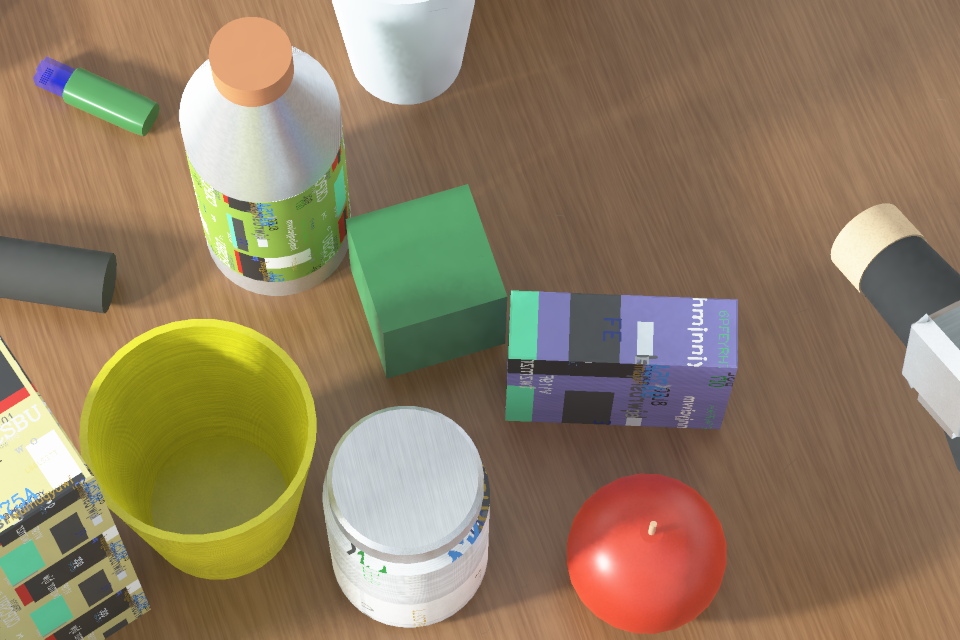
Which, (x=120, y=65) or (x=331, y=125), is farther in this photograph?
(x=120, y=65)

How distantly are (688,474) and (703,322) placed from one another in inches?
3.18

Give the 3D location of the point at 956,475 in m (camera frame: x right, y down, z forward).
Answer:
(0.192, 0.063, 1.023)

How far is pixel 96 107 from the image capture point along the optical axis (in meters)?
1.070

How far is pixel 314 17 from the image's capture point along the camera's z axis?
1.098 meters

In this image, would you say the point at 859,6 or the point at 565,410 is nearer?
the point at 565,410

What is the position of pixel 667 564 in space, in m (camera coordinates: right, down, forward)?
(0.070, 0.091, 0.952)

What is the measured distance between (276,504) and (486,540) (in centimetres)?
8.9

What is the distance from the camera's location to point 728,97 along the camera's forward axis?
1086mm

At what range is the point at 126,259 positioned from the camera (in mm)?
1056

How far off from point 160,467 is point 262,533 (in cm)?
9.3

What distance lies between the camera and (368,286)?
0.997 m

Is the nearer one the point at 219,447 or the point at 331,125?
the point at 331,125

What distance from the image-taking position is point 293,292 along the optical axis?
104.9cm

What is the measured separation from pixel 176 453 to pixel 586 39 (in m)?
0.253

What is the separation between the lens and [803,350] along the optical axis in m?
1.043

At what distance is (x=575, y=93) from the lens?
1086mm
